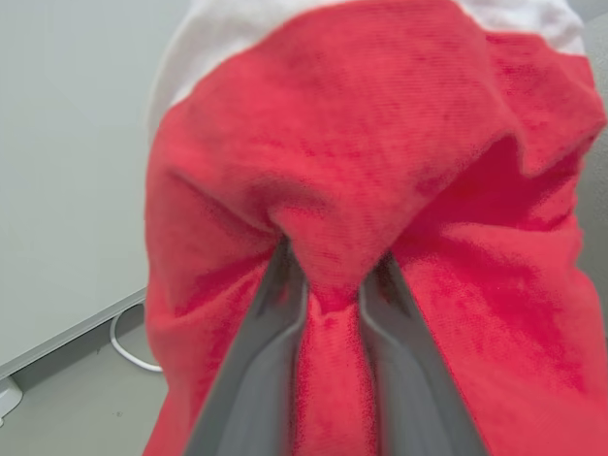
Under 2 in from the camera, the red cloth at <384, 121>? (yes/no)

No.

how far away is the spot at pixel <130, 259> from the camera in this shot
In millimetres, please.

654 mm.

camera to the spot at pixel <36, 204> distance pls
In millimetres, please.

550 mm.

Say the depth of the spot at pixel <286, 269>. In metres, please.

0.085 m.

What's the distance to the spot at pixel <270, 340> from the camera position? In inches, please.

2.9 in.

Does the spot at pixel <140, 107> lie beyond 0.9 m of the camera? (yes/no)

No.

